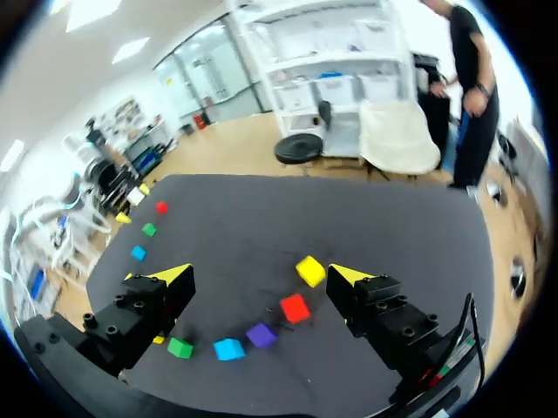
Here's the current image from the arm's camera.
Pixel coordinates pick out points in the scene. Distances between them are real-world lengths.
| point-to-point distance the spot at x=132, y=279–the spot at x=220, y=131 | 3.89 m |
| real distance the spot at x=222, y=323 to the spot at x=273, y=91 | 1.56 m |
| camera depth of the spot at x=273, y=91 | 1.33 m |
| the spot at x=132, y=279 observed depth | 0.07 m |
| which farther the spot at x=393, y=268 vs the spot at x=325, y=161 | The spot at x=325, y=161 |
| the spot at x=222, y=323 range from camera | 0.26 m |
